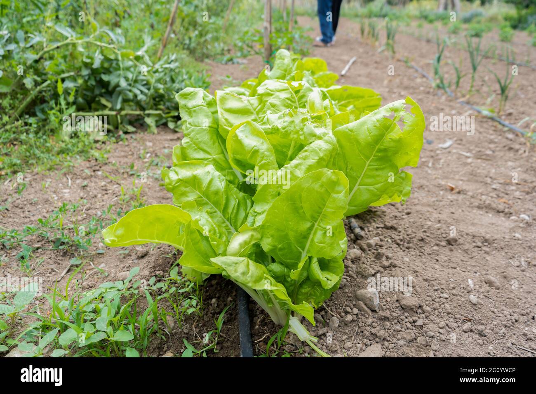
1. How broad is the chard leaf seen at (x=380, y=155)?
The chard leaf seen at (x=380, y=155) measures 6.5 inches across.
